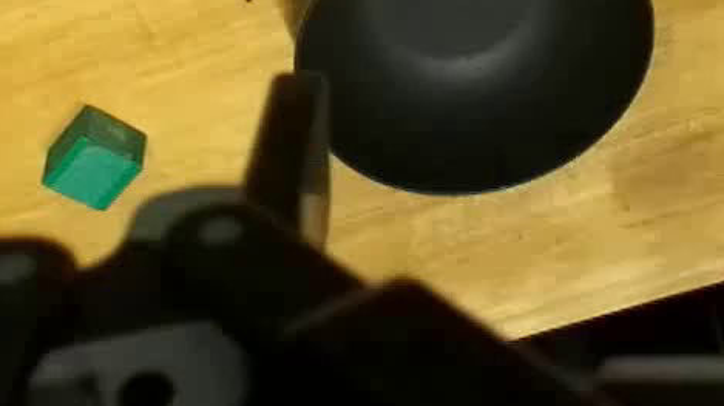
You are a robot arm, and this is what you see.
Operator: How wide should I open the fingers to get around the green block?
A: 4.4 cm
B: 6.4 cm
Robot: A
Operator: what depth is the green block at
A: 58.1 cm
B: 14.7 cm
C: 29.3 cm
Robot: A
